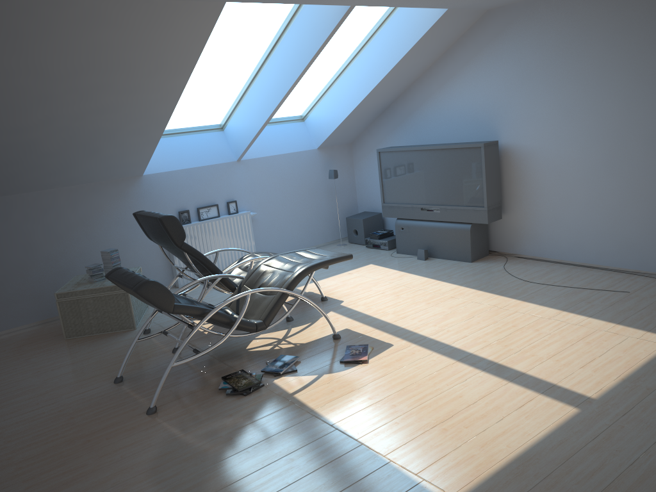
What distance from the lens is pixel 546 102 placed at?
626cm

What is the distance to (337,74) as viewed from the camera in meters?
7.86

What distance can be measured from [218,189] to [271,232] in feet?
3.42

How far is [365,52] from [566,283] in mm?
3812

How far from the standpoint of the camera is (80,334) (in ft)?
19.4

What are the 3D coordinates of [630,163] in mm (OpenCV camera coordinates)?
(3035, -832, 5696)

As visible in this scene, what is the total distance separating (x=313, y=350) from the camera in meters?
4.89

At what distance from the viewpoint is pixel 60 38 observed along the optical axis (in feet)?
14.0

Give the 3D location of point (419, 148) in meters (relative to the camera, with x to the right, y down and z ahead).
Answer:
(1.17, -1.24, 7.24)

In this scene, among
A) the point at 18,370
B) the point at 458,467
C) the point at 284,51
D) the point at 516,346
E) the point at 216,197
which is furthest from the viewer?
the point at 216,197

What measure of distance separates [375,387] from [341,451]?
0.82 metres

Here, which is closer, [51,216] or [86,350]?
[86,350]

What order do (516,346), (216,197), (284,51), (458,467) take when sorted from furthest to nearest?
(216,197)
(284,51)
(516,346)
(458,467)

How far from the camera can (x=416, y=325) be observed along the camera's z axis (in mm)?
5193

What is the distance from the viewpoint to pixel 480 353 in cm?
445

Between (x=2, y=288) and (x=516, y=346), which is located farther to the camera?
(x=2, y=288)

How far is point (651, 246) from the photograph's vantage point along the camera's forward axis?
572 cm

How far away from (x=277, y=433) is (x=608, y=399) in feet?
6.90

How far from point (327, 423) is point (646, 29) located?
183 inches

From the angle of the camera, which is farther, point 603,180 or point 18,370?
point 603,180

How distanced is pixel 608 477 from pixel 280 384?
7.55 ft

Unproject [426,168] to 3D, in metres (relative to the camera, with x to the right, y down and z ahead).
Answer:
(1.26, -0.99, 7.25)

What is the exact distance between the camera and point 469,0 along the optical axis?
5.87m
